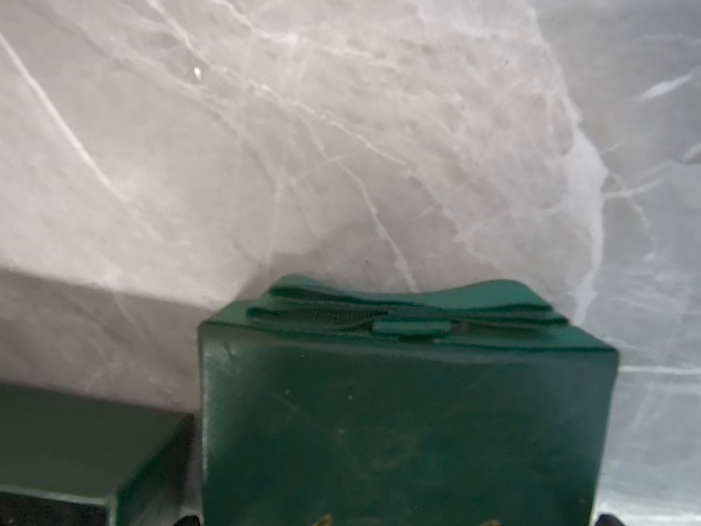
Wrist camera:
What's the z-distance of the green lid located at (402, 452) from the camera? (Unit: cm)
8.5 cm.
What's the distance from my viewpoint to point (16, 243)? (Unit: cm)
10.9 cm.
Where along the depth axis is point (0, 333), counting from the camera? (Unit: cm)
11.1 cm.
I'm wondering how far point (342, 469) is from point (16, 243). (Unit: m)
0.089 m.
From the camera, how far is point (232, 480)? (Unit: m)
0.088 m.
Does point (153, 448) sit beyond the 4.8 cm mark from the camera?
Yes.
